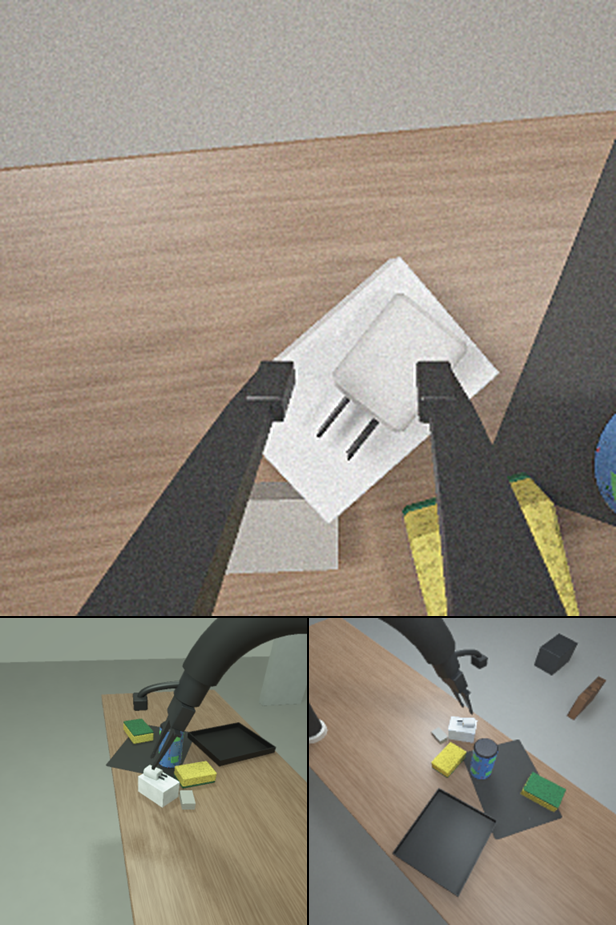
Looking through the camera, pixel column 419, row 260 is about 23.2 centimetres away.
Weighing the charger at column 391, row 366 against the block at column 282, row 533 for camera distance, the nearer is the charger.
In camera coordinates, pixel column 109, row 2 has a depth of 113.2 centimetres.
